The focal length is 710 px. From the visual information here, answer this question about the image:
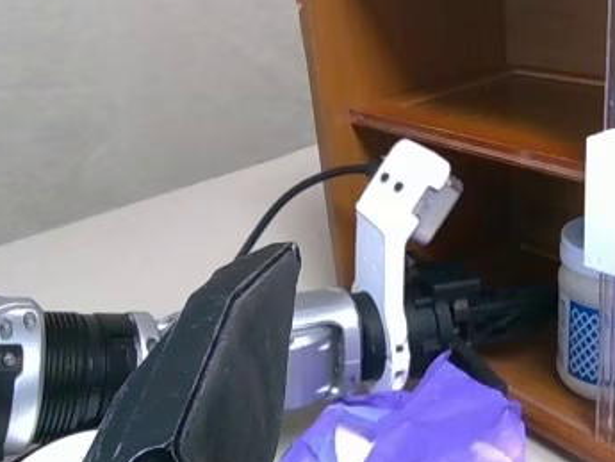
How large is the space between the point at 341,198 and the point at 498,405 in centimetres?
18.6

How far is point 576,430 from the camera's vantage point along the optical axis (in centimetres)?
31.8

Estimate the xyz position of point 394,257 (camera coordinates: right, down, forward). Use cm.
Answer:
(4.1, 1.2, 32.3)

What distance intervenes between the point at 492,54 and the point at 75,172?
0.550 meters

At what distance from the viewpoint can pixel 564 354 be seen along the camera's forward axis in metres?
0.341

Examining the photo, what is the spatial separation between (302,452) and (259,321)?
0.620 feet

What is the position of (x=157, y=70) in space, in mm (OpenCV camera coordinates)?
(-179, -196, 874)

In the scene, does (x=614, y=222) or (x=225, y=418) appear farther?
(x=614, y=222)

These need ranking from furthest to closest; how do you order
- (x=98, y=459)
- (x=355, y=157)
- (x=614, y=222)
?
1. (x=355, y=157)
2. (x=614, y=222)
3. (x=98, y=459)

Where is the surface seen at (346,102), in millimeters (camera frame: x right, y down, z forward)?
(24, -77, 417)

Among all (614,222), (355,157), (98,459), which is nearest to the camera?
(98,459)

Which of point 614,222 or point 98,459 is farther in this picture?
point 614,222

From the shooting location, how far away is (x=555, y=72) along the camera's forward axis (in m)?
0.467

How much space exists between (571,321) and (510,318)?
5.0 centimetres

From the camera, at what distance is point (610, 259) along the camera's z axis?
263 mm

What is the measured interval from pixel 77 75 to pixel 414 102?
52.6cm

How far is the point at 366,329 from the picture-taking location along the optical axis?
0.323 m

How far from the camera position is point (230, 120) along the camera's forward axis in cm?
95.0

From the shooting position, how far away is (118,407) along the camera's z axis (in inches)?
2.97

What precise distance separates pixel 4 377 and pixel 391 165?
0.185m

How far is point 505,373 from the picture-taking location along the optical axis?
0.366m

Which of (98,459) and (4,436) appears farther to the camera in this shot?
(4,436)

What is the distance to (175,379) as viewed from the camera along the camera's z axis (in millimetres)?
77
